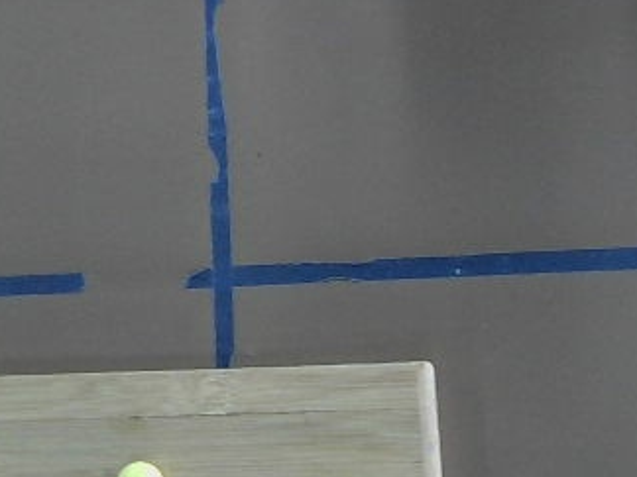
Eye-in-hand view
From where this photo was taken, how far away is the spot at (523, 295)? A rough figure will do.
about 0.40m
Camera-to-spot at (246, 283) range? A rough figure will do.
about 0.44m
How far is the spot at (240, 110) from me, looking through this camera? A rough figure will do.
about 0.44m
